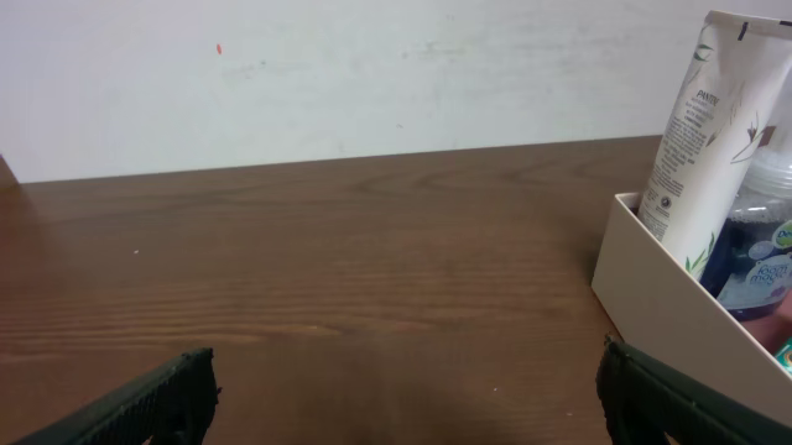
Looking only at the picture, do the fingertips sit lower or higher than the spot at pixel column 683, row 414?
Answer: higher
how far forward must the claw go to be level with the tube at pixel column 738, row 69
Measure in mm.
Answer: 152mm
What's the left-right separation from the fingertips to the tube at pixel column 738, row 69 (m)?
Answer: 0.177m right
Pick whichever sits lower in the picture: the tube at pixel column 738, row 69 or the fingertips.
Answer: the fingertips
